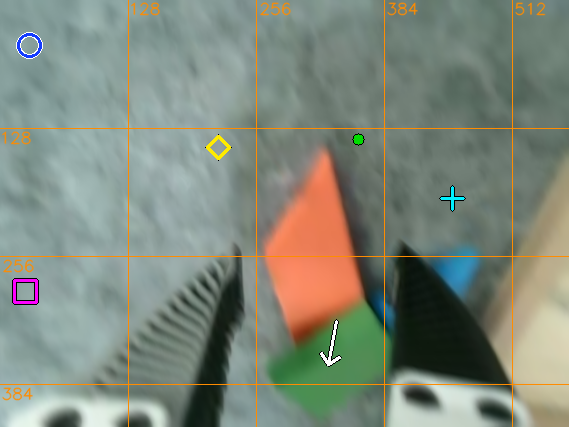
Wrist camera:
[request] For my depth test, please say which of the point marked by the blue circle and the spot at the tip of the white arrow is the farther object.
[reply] The spot at the tip of the white arrow
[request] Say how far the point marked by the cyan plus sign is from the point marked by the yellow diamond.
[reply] 6.6 centimetres
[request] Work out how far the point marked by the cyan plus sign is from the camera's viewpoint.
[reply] 11.9 centimetres
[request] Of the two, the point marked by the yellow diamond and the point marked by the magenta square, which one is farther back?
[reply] The point marked by the magenta square
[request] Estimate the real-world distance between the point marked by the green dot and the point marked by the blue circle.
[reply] 8.4 centimetres
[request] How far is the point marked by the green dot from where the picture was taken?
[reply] 11.1 centimetres
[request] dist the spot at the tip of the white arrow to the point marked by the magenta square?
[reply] 9.7 centimetres
